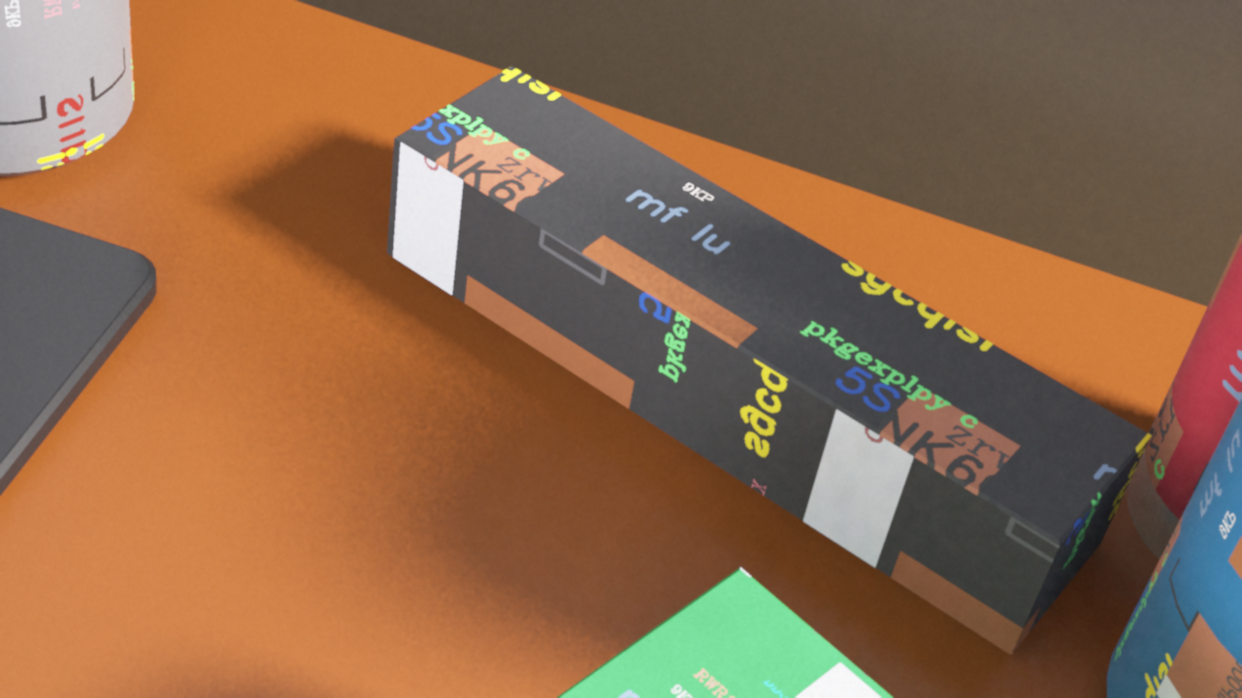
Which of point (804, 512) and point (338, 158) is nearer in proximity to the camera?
point (804, 512)

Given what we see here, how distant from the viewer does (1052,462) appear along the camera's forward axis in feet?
1.422

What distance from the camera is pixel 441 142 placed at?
19.24 inches

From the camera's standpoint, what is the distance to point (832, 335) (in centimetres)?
45.5

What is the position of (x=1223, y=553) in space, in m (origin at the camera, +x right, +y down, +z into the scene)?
(0.119, 0.040, 0.377)

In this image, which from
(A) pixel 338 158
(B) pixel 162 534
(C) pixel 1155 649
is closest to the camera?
(C) pixel 1155 649

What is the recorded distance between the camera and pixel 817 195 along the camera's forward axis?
0.560 m

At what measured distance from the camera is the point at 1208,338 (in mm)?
443

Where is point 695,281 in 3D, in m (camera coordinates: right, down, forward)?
(0.018, -0.016, 0.463)

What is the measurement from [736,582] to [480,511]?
12.3 centimetres

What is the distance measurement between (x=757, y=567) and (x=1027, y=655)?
0.216 ft

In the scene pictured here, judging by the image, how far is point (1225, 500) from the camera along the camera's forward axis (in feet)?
1.236

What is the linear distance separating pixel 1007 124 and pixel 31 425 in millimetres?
379

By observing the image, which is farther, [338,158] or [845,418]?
[338,158]

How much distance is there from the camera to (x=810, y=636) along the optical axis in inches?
13.29

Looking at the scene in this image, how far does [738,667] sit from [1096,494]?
13.2 cm

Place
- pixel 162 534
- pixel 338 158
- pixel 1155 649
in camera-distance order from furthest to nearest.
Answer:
pixel 338 158 > pixel 162 534 > pixel 1155 649

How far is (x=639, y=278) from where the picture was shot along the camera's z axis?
18.13 inches

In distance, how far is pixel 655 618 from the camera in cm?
43.8

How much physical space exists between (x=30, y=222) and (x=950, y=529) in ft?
0.810

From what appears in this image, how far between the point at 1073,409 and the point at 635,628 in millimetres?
115

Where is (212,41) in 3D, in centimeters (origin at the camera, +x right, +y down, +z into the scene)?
(-12.3, -9.3, 57.5)

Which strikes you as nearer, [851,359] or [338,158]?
[851,359]
